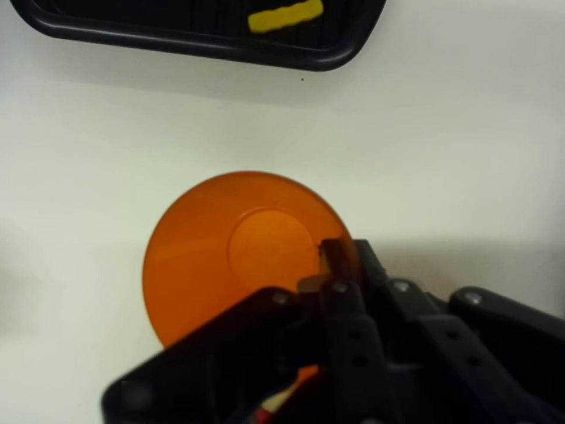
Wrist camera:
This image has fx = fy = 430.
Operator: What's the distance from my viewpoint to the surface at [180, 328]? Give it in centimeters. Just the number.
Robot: 18.9
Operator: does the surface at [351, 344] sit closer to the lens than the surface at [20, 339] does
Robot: Yep
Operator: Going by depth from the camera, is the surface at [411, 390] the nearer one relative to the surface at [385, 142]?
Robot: Yep
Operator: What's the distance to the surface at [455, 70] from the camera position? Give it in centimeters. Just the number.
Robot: 33.6
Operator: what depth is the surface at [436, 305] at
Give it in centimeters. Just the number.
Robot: 12.2
